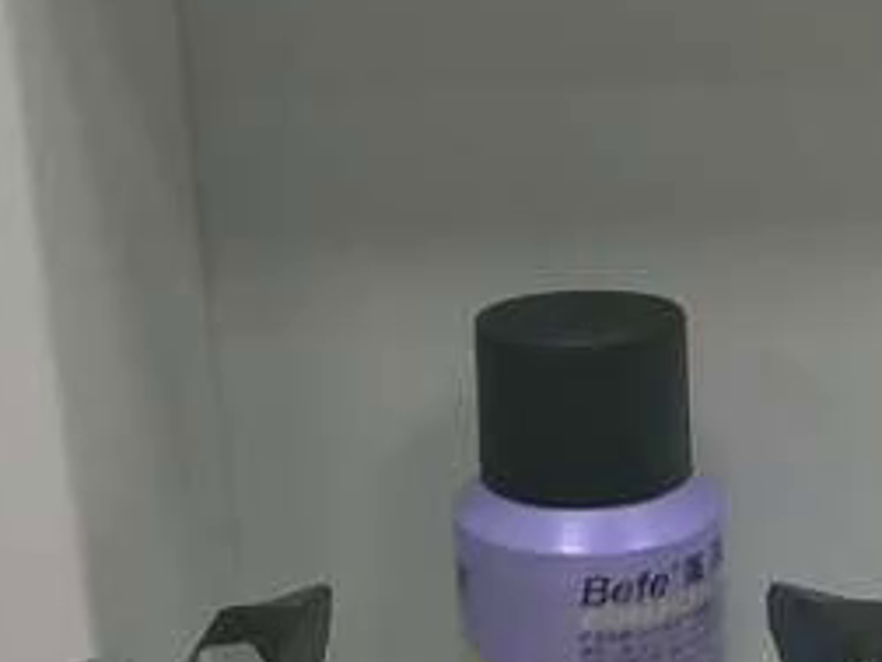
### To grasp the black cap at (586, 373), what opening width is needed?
3.1 centimeters

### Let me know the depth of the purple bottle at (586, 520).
20.4 centimeters or so.

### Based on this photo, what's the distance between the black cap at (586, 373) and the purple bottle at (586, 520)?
It comes to 2.2 centimeters.

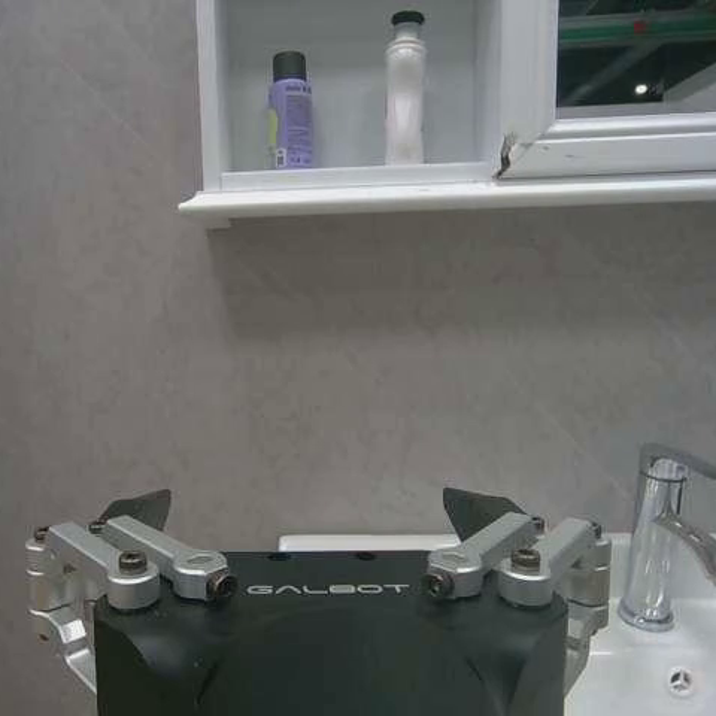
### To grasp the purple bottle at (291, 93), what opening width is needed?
4.2 centimeters

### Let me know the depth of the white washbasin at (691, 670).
55.2 centimeters or so.

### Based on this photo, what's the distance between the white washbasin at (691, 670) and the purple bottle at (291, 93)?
It comes to 67.1 centimeters.

